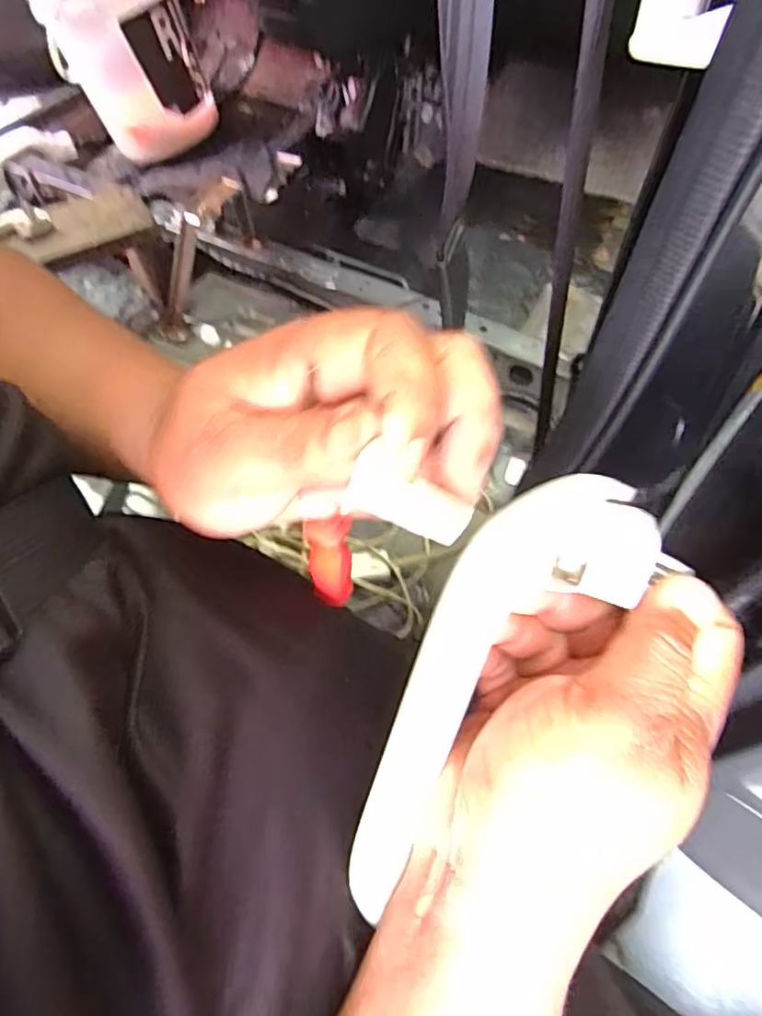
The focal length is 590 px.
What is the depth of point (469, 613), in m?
0.186
